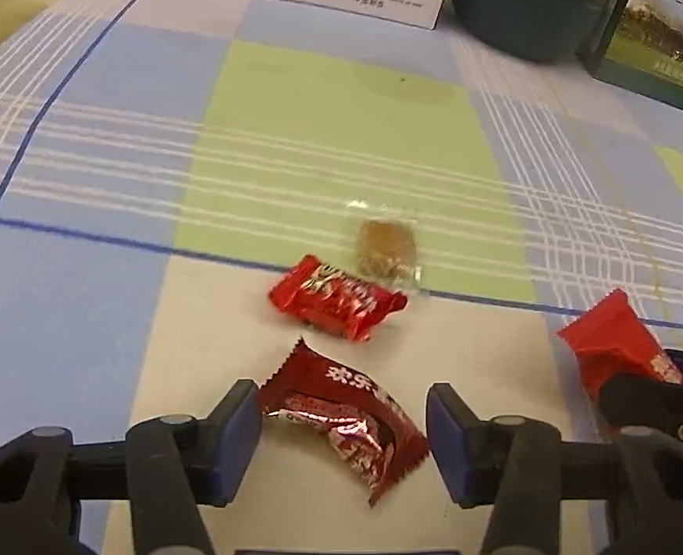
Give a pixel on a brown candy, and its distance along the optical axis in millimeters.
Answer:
(387,247), 220 millimeters

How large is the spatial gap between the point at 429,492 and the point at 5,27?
93.7 cm

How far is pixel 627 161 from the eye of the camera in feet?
1.112

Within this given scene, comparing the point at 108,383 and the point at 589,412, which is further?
the point at 589,412

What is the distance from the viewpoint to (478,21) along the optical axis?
403 millimetres

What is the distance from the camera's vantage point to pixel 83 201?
8.33 inches

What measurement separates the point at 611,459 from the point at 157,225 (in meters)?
0.177

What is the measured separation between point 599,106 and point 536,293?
0.753 ft

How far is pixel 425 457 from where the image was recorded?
0.168m

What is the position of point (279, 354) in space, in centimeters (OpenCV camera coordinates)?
(-2.0, 2.5, 18.8)

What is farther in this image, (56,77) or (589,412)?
(56,77)

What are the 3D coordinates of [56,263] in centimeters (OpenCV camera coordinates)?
(-10.1, -0.4, 19.0)

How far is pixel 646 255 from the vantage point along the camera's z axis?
27.3 cm

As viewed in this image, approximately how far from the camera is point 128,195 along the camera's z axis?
0.719ft

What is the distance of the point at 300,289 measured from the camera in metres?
0.193

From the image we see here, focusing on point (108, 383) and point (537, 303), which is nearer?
point (108, 383)

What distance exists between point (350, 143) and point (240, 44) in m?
0.107

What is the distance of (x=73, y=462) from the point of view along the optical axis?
0.087 meters
